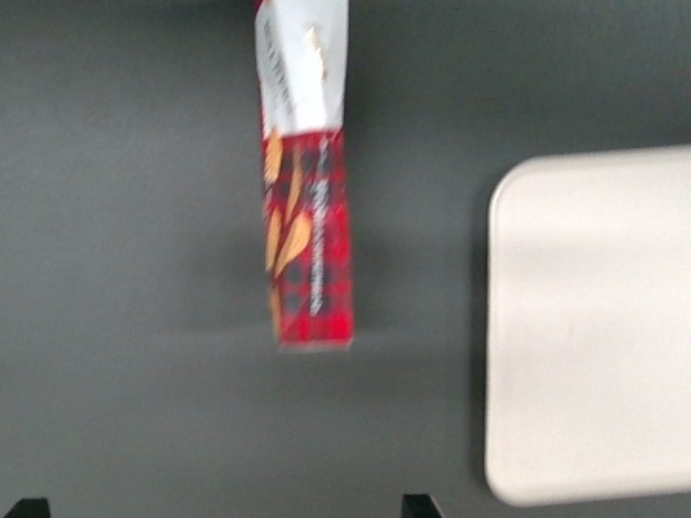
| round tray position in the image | No round tray in this image |
